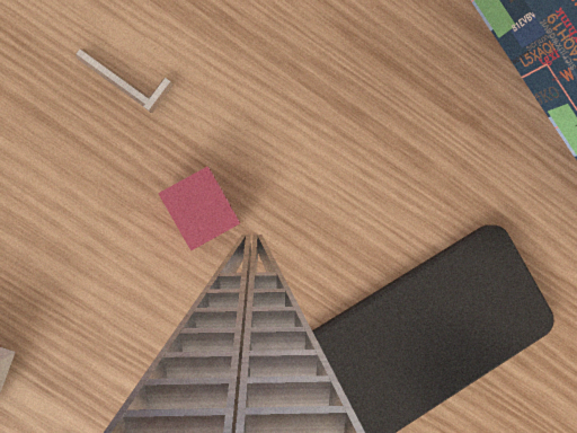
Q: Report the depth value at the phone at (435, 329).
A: The depth is 9.0in.
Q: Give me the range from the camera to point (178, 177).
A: It's roughly 8.9in from the lens.
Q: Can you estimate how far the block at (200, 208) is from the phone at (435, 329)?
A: About 5.5in, straight-line.
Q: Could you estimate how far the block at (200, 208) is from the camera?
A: I'd estimate 8.2in.
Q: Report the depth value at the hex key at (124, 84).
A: 8.6in.
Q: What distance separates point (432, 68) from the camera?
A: 9.4in, roughly.
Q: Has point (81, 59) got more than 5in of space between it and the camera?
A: Yes.
